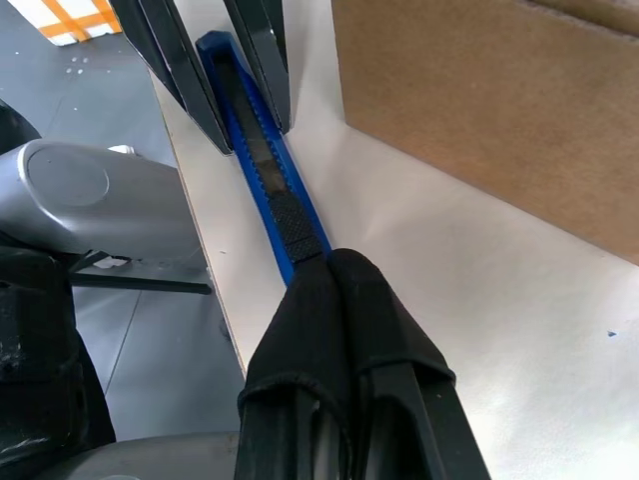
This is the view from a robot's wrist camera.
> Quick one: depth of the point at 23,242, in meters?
Approximately 0.265 meters
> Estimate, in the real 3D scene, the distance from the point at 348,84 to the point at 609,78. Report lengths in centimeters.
Approximately 6.4 centimeters
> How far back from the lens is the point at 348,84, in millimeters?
Approximately 115 millimeters
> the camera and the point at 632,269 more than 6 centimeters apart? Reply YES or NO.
YES
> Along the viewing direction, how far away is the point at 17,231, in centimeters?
Approximately 26.0 centimeters
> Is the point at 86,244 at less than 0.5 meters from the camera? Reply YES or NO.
YES
